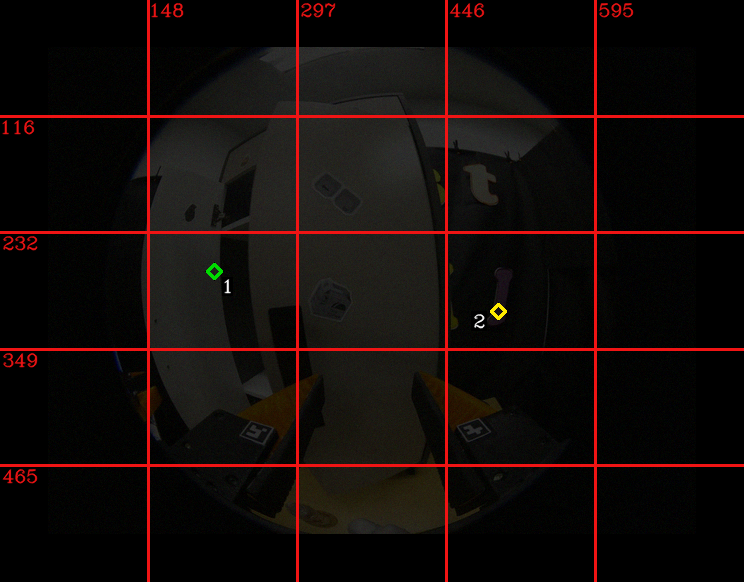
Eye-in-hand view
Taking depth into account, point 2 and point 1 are 39.2 in apart.
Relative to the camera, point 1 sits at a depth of 13.9 in.
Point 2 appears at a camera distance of 29.5 in.
